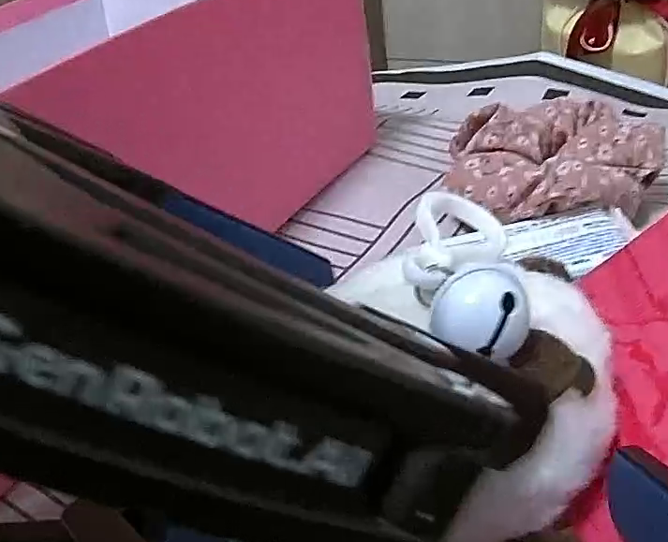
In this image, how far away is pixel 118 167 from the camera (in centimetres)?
15.0

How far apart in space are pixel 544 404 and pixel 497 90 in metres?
0.387

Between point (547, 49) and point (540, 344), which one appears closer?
point (540, 344)

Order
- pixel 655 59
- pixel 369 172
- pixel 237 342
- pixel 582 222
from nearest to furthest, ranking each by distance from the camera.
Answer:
pixel 237 342 → pixel 582 222 → pixel 369 172 → pixel 655 59

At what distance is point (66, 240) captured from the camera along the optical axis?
0.044 m

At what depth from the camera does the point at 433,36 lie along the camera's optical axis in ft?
3.435

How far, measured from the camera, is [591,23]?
0.705 meters

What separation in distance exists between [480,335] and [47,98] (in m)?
0.149

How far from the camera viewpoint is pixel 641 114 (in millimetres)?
413

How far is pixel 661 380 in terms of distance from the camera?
6.40 inches

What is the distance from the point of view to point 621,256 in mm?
207

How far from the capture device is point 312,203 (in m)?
0.341

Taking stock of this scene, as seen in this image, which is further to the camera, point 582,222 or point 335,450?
point 582,222

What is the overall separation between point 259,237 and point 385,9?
98.9cm

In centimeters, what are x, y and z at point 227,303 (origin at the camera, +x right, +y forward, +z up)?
(-0.8, 5.0, -0.2)

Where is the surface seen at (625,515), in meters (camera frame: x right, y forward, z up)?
(0.051, 0.111, -0.044)

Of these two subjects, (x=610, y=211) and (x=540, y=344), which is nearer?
(x=540, y=344)

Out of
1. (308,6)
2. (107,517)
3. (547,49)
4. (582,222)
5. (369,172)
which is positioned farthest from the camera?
(547,49)

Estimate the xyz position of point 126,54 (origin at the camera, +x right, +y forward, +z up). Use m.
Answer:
(-0.070, 0.219, 0.072)

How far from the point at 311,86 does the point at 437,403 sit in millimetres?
273

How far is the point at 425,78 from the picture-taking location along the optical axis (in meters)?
0.533

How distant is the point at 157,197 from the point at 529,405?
0.310ft

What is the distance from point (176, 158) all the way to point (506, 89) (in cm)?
28.4
